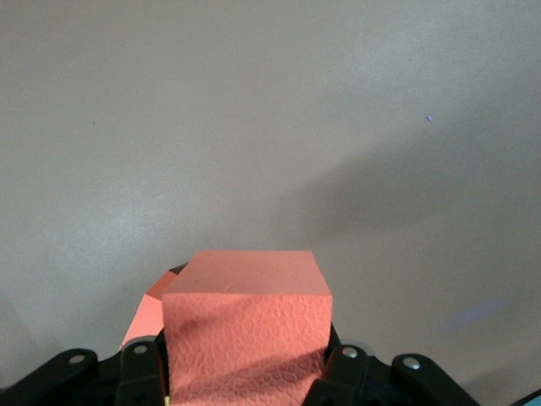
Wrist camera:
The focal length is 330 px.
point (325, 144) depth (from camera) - 0.305m
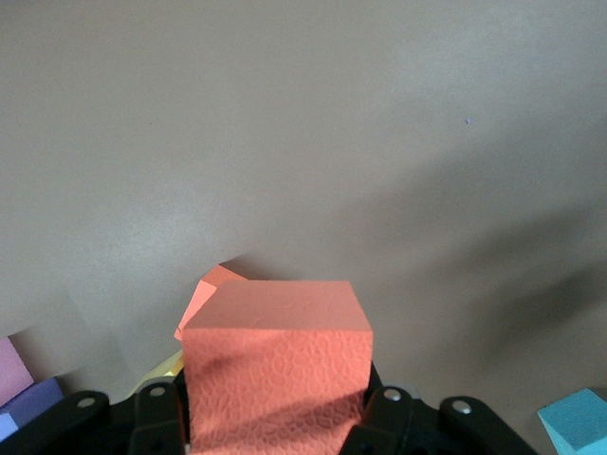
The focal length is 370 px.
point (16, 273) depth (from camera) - 0.391m
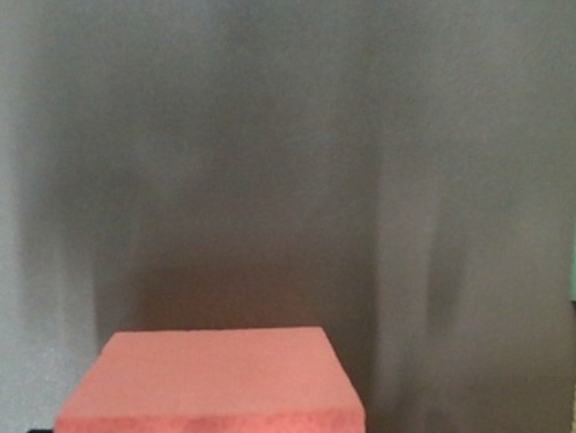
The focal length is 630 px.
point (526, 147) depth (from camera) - 0.178m
